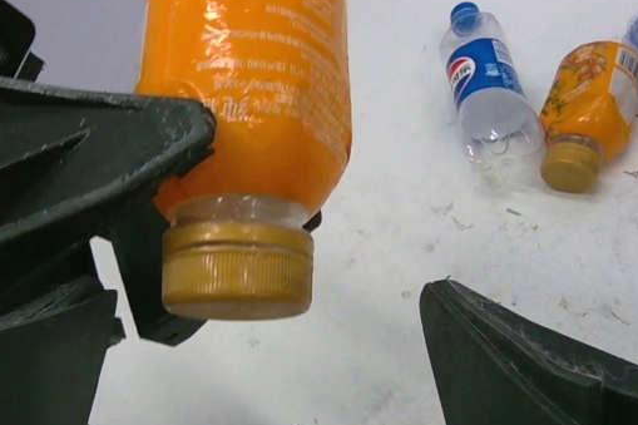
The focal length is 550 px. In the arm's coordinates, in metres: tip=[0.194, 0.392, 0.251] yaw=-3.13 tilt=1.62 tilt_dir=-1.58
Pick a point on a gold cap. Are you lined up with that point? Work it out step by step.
Gold cap: at (238, 263)
Going straight down, the gripper lands at: (265, 288)
Gap right in the picture ≈ 0.003 m
Gap up in the picture ≈ -0.009 m, ignoring height (the point only appears above the landing spot because of the viewpoint)
Picture right, in the arm's axes = (cos(yaw), sin(yaw)) = (cos(-3.13), sin(-3.13)) = (-1.000, -0.012)
Picture up, in the arm's axes = (-sin(yaw), cos(yaw)) = (0.012, -1.000)
Move = gap right × picture right + gap up × picture up = 0.003 × (-1.000, -0.012) + (-0.009) × (0.012, -1.000) = (-0.003, 0.009) m
New position = tip + move = (0.194, 0.392) + (-0.003, 0.009) = (0.191, 0.401) m
Distance to move = √((-0.003)² + 0.009²) = 0.009 m
Lined up (within 0.02 m)? 0.009 < 0.02, so yes
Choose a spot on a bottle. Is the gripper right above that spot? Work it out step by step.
Bottle: at (588, 110)
Going straight down, the gripper lands at: (265, 288)
Gap right in the picture ≈ 0.179 m
Gap up in the picture ≈ 0.246 m
Picture right, in the arm's axes = (cos(yaw), sin(yaw)) = (cos(-3.13), sin(-3.13)) = (-1.000, -0.012)
Picture up, in the arm's axes = (-sin(yaw), cos(yaw)) = (0.012, -1.000)
Move = gap right × picture right + gap up × picture up = 0.179 × (-1.000, -0.012) + 0.246 × (0.012, -1.000) = (-0.176, -0.248) m
New position = tip + move = (0.194, 0.392) + (-0.176, -0.248) = (0.018, 0.144) m
Distance to move = √((-0.176)² + (-0.248)²) = 0.304 m
Lined up (within 0.02 m)? 0.304 ≥ 0.02, so no
